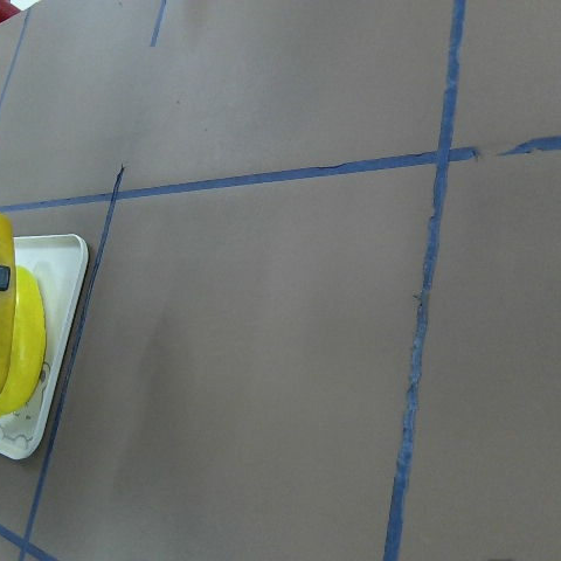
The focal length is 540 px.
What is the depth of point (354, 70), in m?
0.481
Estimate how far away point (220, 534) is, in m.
0.432
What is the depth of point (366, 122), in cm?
45.8
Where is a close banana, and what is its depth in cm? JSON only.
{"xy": [27, 345], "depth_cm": 62.9}
